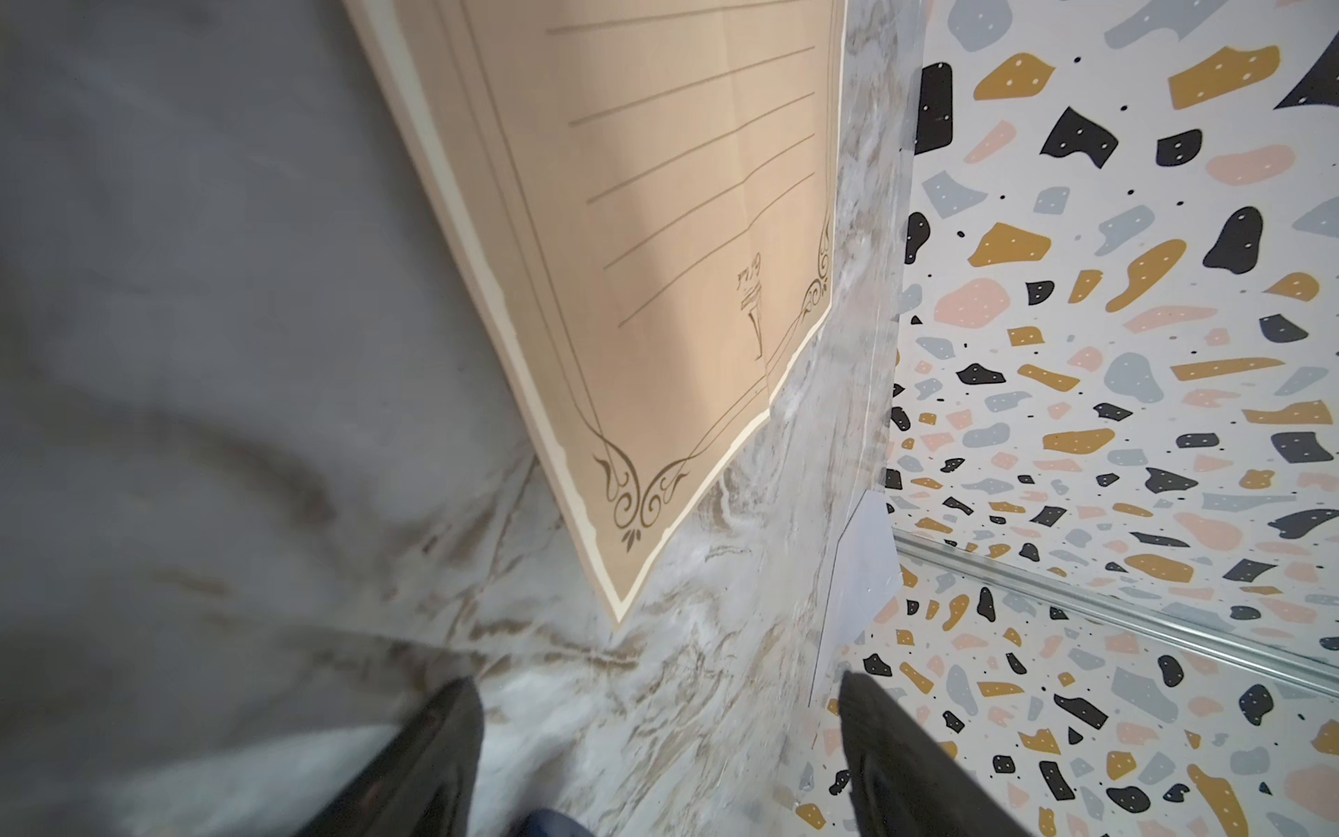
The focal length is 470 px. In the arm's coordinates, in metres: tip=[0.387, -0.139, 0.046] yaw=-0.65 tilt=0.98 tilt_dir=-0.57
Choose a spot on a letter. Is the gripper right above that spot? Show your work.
Letter: at (688, 217)
Spot straight below the gripper: (535, 638)
Offset right in the picture ≈ 0.062 m
Offset up in the picture ≈ 0.086 m
Picture right, in the arm's axes = (cos(yaw), sin(yaw)) = (cos(-0.65), sin(-0.65)) = (0.796, -0.605)
Picture up, in the arm's axes = (-sin(yaw), cos(yaw)) = (0.605, 0.796)
Move = offset right × picture right + offset up × picture up = 0.062 × (0.796, -0.605) + 0.086 × (0.605, 0.796) = (0.101, 0.031) m
Goal = tip + move = (0.387, -0.139) + (0.101, 0.031) = (0.488, -0.108) m
Distance to move = √(0.101² + 0.031²) = 0.106 m
Lined up (within 0.02 m)? 0.106 ≥ 0.02, so no
